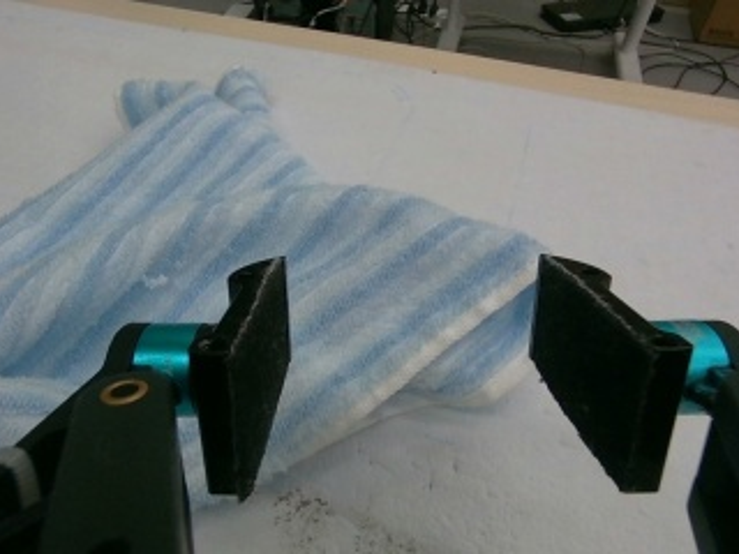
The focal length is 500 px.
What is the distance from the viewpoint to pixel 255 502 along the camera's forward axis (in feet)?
0.51

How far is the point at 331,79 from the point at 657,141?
0.20 m

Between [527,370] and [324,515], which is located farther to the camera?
[527,370]

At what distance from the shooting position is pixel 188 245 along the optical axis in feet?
0.67

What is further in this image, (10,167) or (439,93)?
(439,93)

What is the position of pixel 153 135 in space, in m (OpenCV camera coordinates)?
(-0.110, -0.072, 0.253)

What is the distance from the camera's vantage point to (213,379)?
0.224 feet

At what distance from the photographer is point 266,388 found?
8.4cm

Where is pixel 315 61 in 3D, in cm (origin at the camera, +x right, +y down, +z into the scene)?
(-3.8, -15.2, 35.0)

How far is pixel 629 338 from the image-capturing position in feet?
0.24

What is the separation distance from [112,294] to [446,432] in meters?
0.14

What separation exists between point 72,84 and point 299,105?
0.514 ft

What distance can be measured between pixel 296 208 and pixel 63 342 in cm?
9.8

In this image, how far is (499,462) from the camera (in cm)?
16.5

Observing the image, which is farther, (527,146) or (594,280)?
(527,146)

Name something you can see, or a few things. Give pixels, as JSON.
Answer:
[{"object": "towel", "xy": [218, 266]}]

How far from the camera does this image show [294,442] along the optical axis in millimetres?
159

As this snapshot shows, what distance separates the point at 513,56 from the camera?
1.73m
